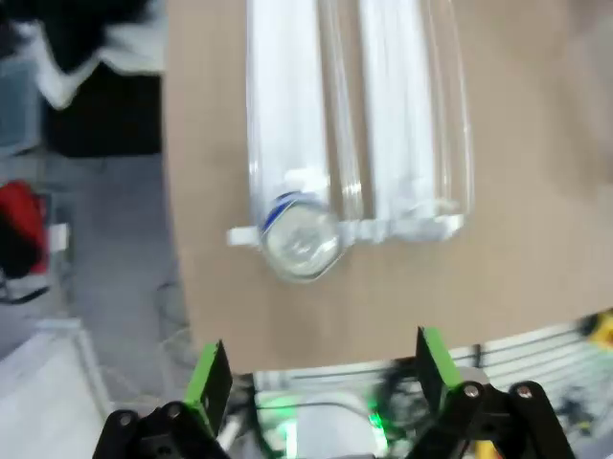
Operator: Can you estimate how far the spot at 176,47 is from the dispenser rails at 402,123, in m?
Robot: 0.253
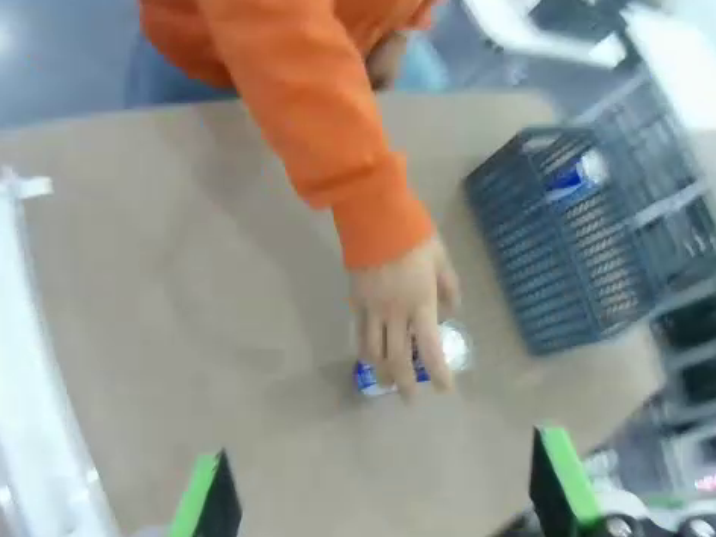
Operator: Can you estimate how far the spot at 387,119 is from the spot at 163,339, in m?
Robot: 0.429
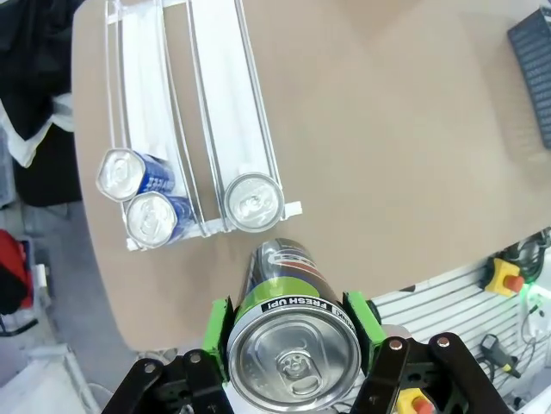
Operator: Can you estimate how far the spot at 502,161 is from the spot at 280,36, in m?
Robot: 0.449
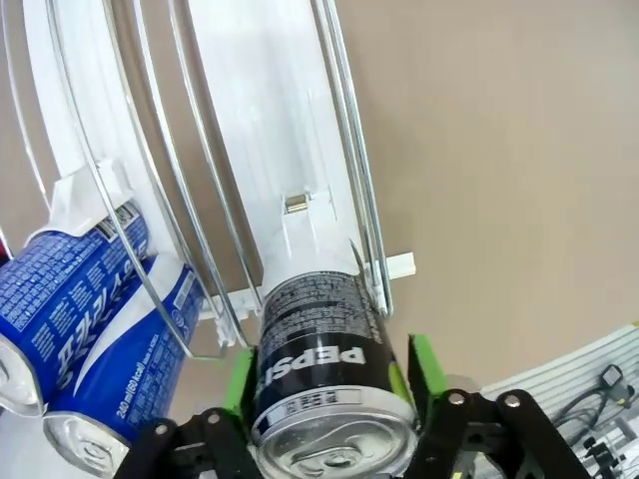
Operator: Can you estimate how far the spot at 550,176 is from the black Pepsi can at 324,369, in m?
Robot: 0.220
